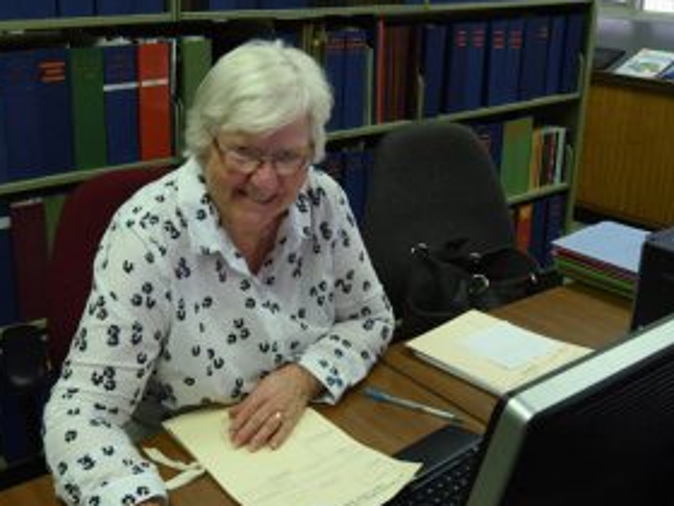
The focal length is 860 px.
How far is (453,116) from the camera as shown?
317 cm

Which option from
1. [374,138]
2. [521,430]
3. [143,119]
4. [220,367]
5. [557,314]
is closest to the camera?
[521,430]

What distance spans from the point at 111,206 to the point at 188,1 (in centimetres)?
84

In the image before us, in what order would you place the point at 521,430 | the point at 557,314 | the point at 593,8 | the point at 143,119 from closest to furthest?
the point at 521,430 < the point at 557,314 < the point at 143,119 < the point at 593,8

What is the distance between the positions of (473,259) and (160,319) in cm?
101

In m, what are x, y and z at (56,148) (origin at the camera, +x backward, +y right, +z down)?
(-2.18, -0.72, -0.27)

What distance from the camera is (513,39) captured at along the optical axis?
3294mm

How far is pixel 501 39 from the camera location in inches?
128

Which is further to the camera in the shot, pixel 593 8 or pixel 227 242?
pixel 593 8

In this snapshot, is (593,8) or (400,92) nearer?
(400,92)

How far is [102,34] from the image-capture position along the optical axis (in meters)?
2.31

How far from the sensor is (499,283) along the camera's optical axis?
2145 mm

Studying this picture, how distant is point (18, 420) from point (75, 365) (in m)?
1.21

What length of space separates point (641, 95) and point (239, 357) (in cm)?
357

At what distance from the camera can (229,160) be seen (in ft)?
4.42

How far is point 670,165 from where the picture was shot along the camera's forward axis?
438 centimetres

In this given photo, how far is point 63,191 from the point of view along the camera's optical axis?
7.44 ft

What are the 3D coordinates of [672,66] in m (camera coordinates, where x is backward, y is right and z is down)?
(-4.42, 1.69, -0.94)

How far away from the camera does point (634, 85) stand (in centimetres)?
444

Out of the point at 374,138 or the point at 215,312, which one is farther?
the point at 374,138

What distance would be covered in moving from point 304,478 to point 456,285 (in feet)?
3.35

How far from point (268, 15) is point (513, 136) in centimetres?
138

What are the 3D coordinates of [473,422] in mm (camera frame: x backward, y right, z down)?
(-1355, 209, 262)
